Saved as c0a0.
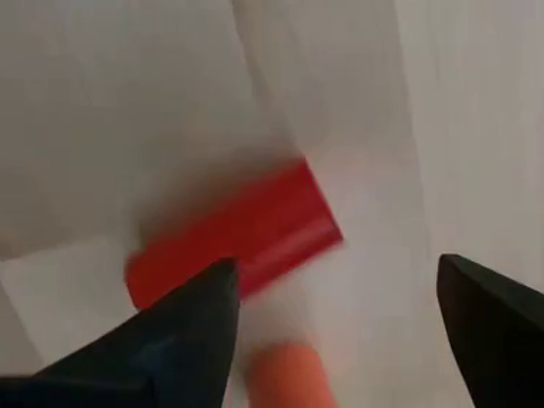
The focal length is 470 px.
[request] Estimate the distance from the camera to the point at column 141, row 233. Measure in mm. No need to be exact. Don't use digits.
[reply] One hundred fifty-one millimetres
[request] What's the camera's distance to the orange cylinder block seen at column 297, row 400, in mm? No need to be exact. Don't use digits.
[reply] One hundred fifty-nine millimetres
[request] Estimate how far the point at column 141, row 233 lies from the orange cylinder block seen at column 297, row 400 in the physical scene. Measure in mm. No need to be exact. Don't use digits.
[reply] Seventy-seven millimetres
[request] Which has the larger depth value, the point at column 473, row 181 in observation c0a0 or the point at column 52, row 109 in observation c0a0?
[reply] The point at column 473, row 181 in observation c0a0
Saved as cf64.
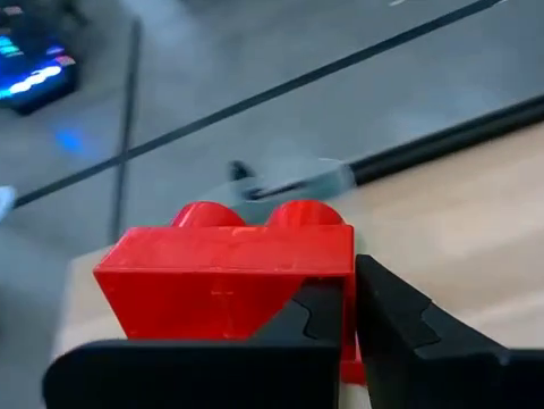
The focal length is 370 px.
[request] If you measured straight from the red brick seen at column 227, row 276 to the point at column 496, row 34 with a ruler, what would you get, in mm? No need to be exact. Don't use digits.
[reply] One thousand nine hundred seventy-four millimetres
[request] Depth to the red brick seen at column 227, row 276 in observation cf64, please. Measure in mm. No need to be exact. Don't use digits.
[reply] Ninety-one millimetres
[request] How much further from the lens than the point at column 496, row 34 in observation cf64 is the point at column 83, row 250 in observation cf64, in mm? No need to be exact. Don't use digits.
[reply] Two hundred fifty-six millimetres
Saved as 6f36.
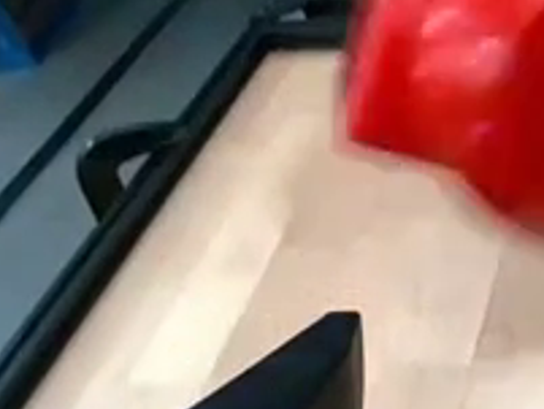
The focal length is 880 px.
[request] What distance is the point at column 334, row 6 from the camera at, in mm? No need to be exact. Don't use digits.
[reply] Seven hundred eighty-two millimetres
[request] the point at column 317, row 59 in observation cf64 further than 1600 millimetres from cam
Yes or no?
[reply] Yes
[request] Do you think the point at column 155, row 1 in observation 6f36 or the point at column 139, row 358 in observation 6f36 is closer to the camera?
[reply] The point at column 139, row 358 in observation 6f36
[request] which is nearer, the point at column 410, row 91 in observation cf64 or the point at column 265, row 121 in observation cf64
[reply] The point at column 410, row 91 in observation cf64
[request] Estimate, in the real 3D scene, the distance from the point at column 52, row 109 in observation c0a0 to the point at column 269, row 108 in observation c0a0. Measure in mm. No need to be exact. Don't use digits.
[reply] Sixty-three millimetres
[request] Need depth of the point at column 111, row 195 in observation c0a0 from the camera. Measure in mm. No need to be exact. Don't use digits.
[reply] One hundred forty-six millimetres
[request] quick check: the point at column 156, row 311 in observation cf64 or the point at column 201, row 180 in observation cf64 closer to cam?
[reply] The point at column 156, row 311 in observation cf64
